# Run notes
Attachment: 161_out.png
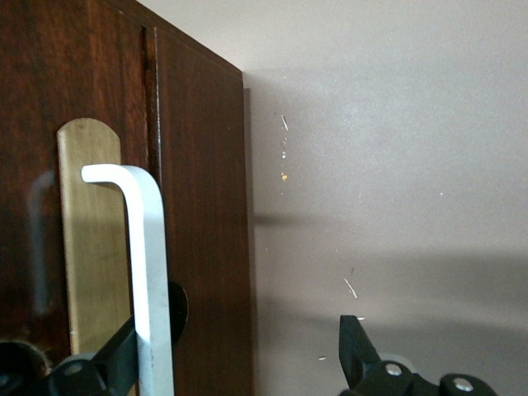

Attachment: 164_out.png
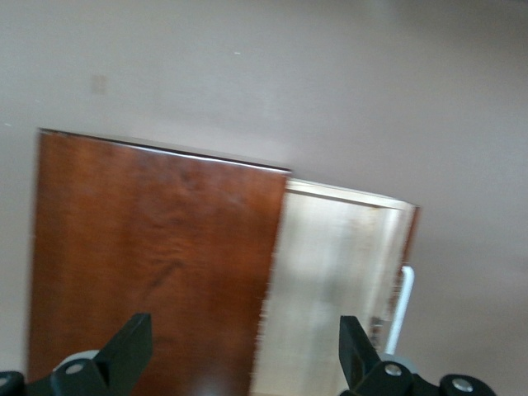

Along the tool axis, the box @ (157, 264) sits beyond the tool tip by 172 millimeters.
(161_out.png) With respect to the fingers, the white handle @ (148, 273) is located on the left.
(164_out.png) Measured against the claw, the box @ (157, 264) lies left.
